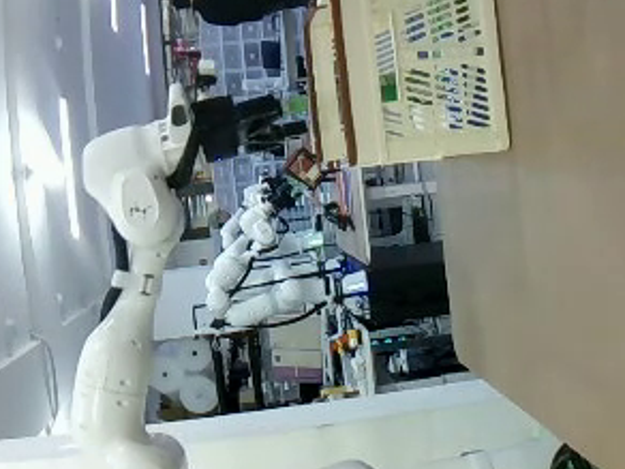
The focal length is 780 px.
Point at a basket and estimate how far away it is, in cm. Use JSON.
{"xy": [429, 65], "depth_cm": 86.0}
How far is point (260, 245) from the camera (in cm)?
295.5
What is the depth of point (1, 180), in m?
3.301
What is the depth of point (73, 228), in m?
4.492
